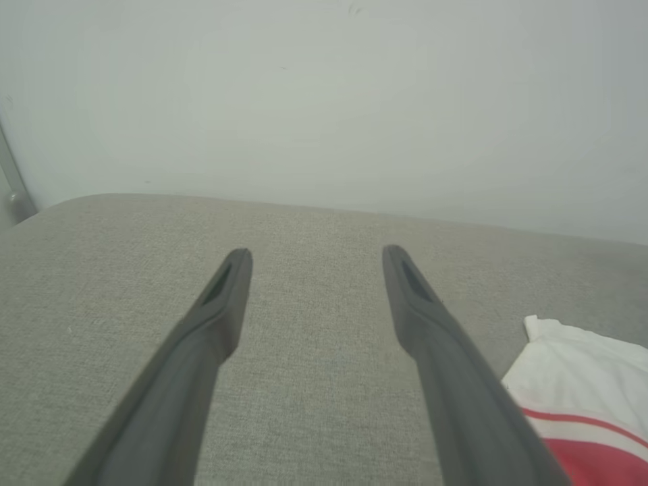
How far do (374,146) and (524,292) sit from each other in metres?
0.358

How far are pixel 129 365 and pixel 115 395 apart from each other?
0.022 meters

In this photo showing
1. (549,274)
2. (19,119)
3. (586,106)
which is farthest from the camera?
(19,119)

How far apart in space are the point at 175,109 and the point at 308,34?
0.265 metres

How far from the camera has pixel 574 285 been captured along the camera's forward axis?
1.119 ft

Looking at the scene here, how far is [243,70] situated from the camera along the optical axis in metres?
0.533

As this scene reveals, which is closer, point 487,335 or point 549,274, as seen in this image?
point 487,335

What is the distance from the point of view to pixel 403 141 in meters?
0.573

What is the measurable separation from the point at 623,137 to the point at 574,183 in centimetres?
10.6

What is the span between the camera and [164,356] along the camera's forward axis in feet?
0.226

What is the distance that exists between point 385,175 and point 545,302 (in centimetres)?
36.2

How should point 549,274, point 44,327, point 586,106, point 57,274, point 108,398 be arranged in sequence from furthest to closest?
point 586,106
point 549,274
point 57,274
point 44,327
point 108,398

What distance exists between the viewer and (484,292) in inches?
12.51

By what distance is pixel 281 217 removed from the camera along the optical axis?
430mm

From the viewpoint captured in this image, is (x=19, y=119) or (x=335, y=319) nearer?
(x=335, y=319)

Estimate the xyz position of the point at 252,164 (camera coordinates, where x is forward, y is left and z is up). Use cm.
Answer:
(61.7, 13.4, 14.7)

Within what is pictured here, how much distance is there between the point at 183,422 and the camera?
0.063 metres

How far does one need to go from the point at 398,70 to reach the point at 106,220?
0.471 m

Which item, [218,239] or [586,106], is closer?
[218,239]

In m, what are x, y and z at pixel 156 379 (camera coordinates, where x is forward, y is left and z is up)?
(0.065, 0.032, -0.027)

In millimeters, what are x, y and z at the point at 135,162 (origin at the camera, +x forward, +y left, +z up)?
(635, 365, 156)

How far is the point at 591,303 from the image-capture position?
316 mm

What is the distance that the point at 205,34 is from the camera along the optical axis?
0.509 m
